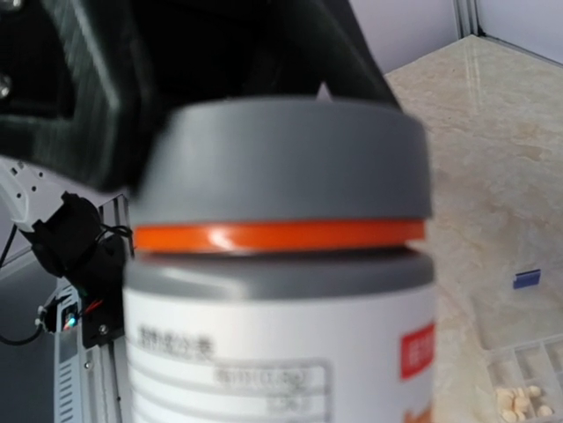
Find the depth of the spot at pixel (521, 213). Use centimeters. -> 44.7 centimetres
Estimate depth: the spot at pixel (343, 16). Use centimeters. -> 11.5 centimetres
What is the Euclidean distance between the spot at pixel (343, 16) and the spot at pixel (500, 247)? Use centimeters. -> 38.5 centimetres
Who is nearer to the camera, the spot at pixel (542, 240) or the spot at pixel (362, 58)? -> the spot at pixel (362, 58)
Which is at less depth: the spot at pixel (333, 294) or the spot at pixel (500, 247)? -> the spot at pixel (333, 294)
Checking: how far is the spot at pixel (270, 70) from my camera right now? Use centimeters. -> 12.9 centimetres
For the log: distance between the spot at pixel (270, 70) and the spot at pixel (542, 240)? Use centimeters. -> 39.7 centimetres
